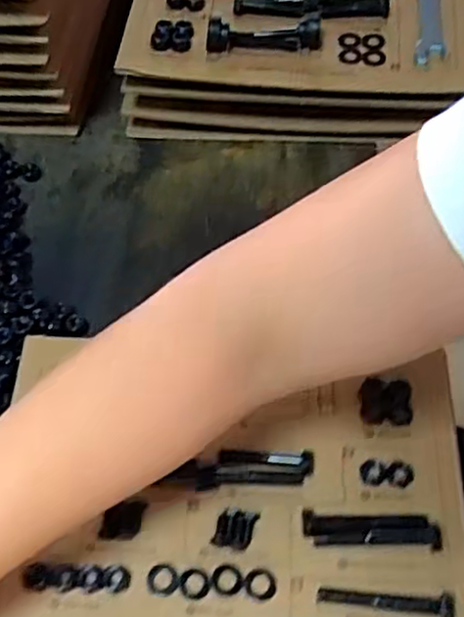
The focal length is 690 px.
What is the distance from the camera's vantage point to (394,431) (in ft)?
1.49

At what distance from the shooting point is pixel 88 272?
0.57m

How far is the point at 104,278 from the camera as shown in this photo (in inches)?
22.17

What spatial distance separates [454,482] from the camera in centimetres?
43.0

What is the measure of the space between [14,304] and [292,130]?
0.955 feet

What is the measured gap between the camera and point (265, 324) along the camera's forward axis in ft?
1.03

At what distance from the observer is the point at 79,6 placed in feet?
2.77

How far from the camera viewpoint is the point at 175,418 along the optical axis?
0.33 metres

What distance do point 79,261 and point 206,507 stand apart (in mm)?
245

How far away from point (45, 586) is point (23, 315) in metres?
0.21

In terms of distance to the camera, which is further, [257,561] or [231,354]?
[257,561]

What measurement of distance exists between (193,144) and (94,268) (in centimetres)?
16.2

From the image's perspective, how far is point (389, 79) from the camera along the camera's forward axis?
59.3 cm

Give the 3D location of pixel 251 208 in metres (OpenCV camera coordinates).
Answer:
(0.016, -0.085, 0.600)

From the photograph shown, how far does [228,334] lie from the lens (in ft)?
1.04

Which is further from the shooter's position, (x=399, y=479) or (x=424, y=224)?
(x=399, y=479)

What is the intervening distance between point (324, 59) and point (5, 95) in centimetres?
28.3

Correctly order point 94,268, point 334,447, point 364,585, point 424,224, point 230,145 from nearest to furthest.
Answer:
point 424,224 → point 364,585 → point 334,447 → point 94,268 → point 230,145

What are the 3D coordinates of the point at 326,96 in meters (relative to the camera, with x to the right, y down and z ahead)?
(0.079, -0.177, 0.591)

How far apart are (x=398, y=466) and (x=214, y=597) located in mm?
142

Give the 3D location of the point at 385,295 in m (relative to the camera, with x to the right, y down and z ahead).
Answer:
(0.068, -0.005, 0.309)

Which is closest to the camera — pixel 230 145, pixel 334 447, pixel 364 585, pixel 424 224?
pixel 424 224

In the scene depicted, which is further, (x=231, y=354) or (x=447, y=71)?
(x=447, y=71)
